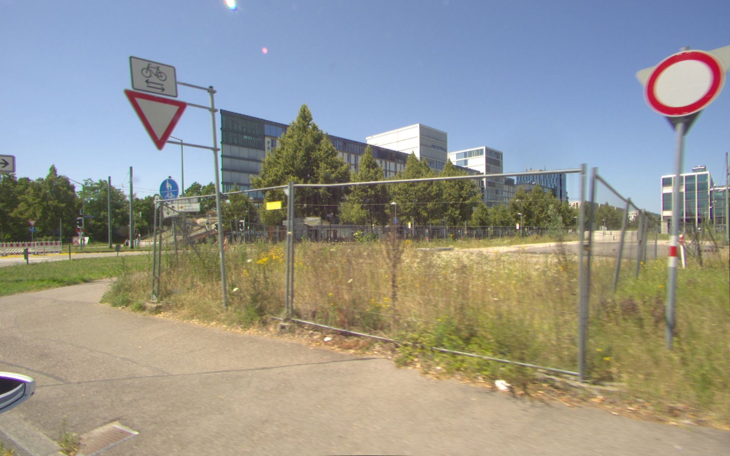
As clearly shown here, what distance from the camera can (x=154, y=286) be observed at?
287 inches

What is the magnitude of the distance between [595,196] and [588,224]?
1.47 feet

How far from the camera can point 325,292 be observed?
4944 mm

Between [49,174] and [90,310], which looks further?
[49,174]

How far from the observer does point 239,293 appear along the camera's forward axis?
5.79 metres

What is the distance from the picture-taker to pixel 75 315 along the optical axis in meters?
6.70

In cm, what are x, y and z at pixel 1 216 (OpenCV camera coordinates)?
(-5406, -265, 5546)

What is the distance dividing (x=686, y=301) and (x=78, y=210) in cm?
7417

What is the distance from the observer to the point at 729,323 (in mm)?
4193

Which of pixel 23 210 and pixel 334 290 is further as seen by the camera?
pixel 23 210

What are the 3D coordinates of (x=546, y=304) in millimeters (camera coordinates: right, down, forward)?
(2490, 913, 5133)

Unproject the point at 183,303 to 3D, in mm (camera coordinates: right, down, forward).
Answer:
(-3138, 1138, 6449)

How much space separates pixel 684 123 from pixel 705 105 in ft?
0.66

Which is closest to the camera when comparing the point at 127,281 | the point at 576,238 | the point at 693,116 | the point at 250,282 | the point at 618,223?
the point at 693,116

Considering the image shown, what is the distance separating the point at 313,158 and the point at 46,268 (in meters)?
24.4

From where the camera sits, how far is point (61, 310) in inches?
285

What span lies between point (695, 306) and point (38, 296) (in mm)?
13458

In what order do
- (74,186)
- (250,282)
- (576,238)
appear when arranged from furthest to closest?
1. (74,186)
2. (250,282)
3. (576,238)

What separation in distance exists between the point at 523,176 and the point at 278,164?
122ft

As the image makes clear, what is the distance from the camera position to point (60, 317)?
21.2 feet

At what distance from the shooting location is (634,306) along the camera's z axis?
4385mm

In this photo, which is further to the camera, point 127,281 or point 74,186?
point 74,186

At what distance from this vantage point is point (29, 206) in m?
55.7
